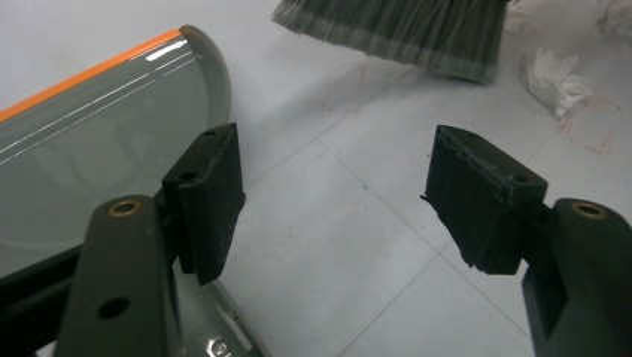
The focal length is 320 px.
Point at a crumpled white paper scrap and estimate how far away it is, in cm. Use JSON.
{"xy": [556, 78], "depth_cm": 19.7}
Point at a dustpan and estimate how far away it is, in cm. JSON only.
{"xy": [91, 134], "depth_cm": 19.5}
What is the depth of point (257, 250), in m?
0.16
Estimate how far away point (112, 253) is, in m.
0.06
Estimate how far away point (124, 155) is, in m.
0.19
